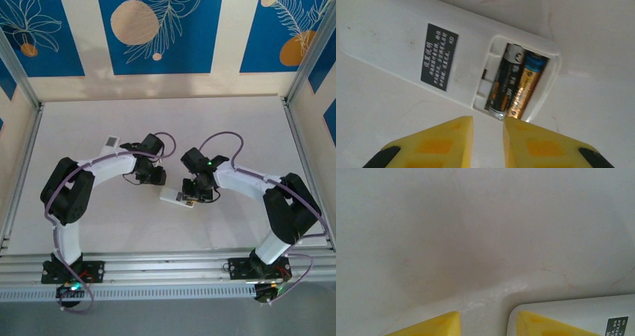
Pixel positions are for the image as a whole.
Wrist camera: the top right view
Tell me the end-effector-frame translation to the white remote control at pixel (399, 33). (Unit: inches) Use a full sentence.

Reaching the white remote control at pixel (399, 33) means the fingers travel 1.9 inches left, 1.3 inches up and 1.4 inches forward.

